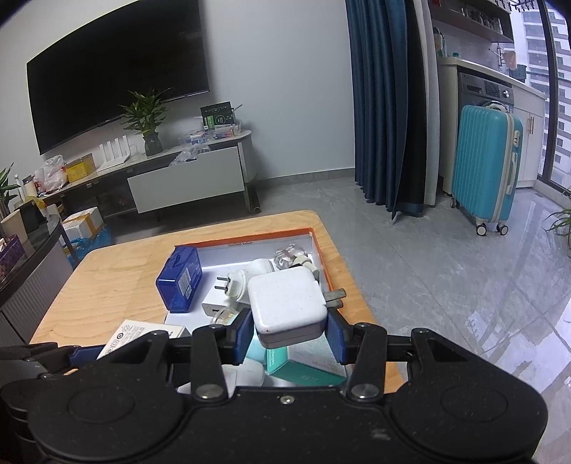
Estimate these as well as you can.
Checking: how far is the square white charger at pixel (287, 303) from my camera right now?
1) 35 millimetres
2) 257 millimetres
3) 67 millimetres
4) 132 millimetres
4
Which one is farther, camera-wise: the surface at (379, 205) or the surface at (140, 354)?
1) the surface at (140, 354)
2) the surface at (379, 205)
2
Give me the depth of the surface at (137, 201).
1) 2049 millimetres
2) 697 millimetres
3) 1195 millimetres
3
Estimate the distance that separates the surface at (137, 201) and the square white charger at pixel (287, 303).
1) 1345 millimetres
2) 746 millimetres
1
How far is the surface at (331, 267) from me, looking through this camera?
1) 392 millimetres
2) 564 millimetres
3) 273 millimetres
1
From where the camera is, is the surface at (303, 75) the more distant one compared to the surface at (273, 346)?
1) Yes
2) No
1
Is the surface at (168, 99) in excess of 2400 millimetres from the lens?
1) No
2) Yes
1
